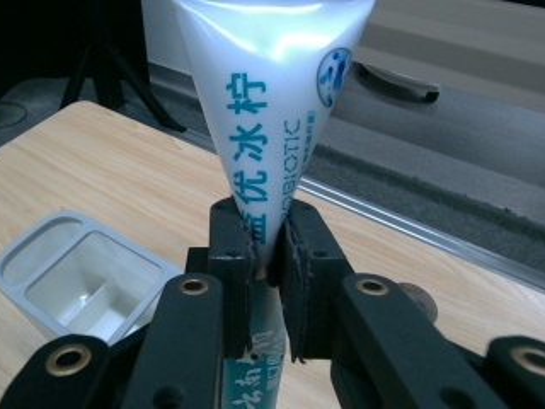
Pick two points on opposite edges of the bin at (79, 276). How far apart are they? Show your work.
Real span ≈ 7.8 cm
Opposite edges: (52, 329), (110, 228)
Span in the image = √((110 - 52)² + (329 - 228)²) = 116 px
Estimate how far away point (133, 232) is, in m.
0.42
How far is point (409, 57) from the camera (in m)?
1.17
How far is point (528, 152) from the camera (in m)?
1.46
